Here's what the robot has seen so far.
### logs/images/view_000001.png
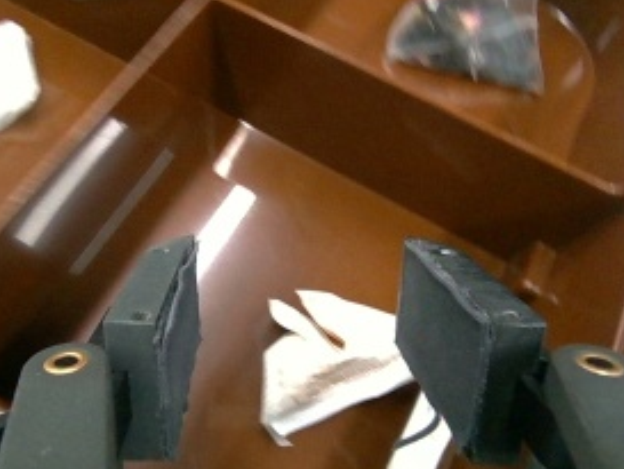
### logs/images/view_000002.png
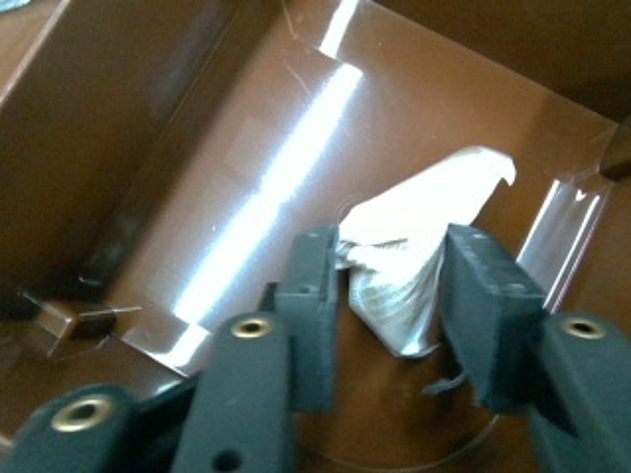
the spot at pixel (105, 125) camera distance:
10.7 centimeters.
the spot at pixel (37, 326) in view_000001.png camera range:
13.6 centimeters.
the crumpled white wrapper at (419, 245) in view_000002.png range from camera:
9.8 centimeters.
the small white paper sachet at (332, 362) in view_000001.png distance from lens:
14.6 centimeters.
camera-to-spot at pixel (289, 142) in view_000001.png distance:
17.5 centimeters.
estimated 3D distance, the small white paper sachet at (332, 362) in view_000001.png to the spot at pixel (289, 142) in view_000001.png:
7.6 centimeters.
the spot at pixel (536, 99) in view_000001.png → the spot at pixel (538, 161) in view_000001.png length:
8.1 centimeters.
